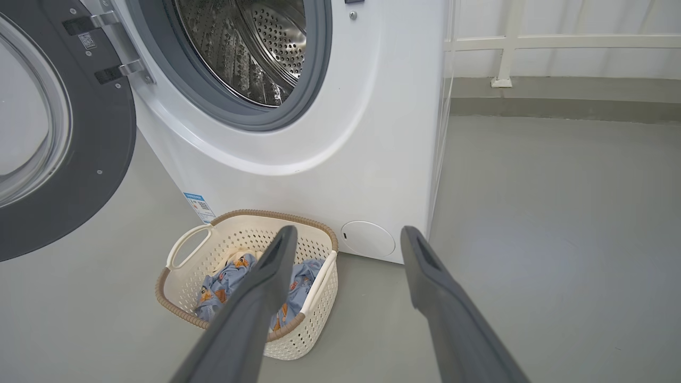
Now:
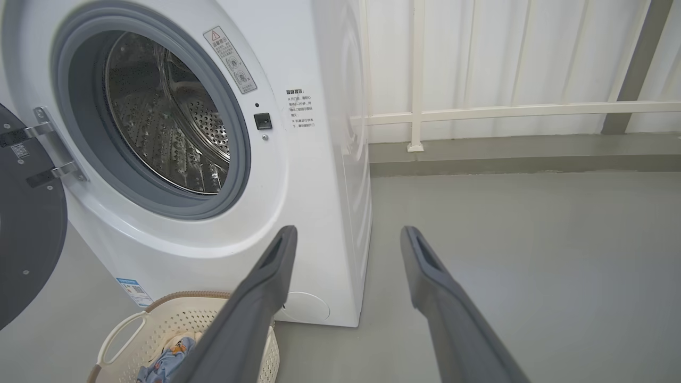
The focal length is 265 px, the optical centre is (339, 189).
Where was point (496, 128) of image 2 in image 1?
[608, 65]
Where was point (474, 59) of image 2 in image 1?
out of view
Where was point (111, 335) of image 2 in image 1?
[179, 241]
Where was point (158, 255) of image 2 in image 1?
[222, 169]
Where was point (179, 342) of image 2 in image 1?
[241, 258]
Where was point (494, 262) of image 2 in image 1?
[593, 220]
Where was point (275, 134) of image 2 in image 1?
[368, 9]
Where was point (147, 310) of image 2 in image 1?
[212, 224]
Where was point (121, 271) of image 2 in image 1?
[187, 184]
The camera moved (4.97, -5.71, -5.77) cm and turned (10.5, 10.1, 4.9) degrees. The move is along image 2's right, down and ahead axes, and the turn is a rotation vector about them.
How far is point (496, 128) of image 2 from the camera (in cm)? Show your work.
Same point in image 1: (608, 65)
Lens distortion: too large to triangulate
Depth ≈ 119.1 cm
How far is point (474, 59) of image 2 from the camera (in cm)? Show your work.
Same point in image 1: out of view, so can't triangulate
Depth ≈ 100.5 cm
